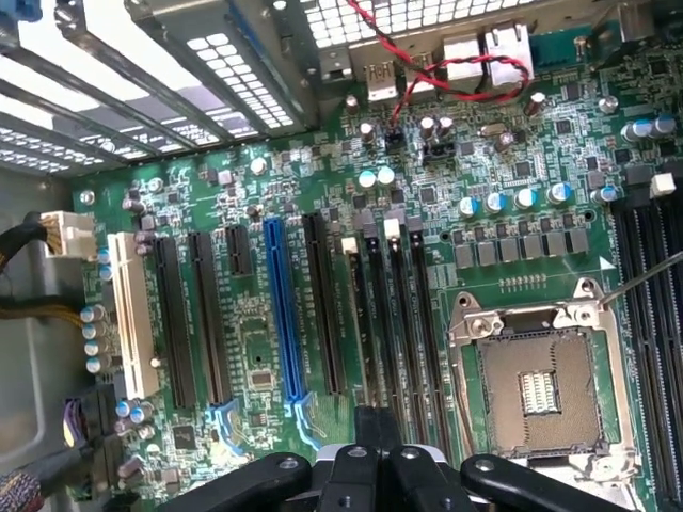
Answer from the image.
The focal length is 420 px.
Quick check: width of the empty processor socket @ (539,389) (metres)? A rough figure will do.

0.05

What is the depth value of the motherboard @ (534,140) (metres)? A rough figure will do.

0.20

